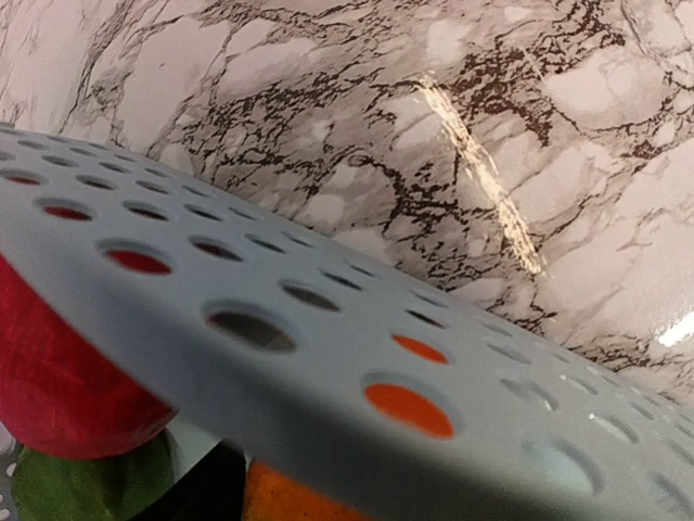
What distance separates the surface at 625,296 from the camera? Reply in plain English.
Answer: That's 8.3 cm.
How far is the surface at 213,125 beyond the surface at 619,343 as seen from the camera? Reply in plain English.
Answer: The surface at 213,125 sits 2.1 cm further back.
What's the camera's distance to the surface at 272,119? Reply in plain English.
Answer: Maybe 10.0 cm.
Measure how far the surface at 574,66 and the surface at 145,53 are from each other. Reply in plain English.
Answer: Roughly 14.6 cm in a straight line.
